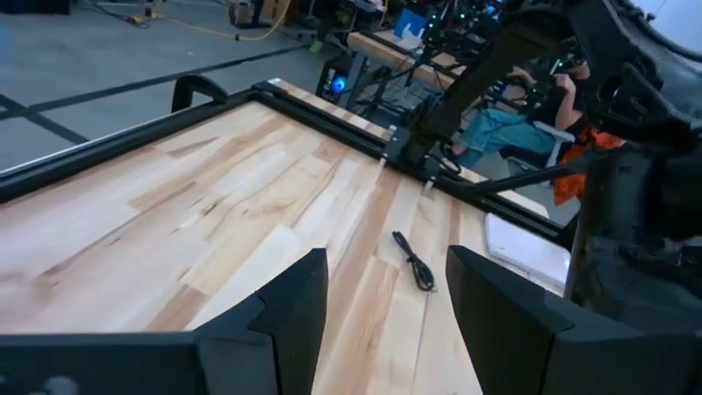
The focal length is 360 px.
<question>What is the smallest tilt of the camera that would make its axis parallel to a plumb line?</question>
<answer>About 58°</answer>
